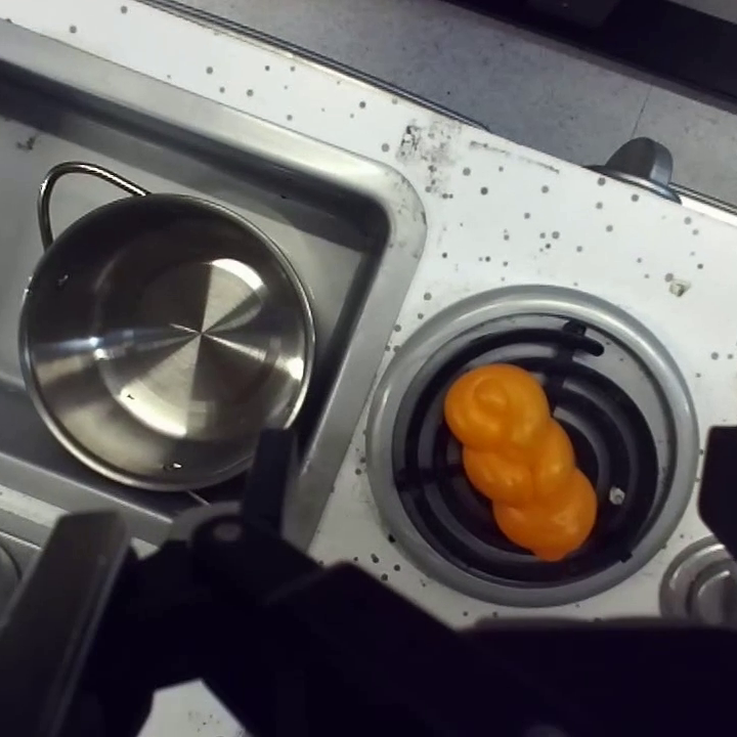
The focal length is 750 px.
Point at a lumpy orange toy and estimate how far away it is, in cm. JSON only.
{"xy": [519, 457], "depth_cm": 28.3}
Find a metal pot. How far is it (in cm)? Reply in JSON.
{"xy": [168, 331], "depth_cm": 33.3}
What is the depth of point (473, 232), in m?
0.311
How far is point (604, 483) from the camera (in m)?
0.305
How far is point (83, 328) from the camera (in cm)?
33.3
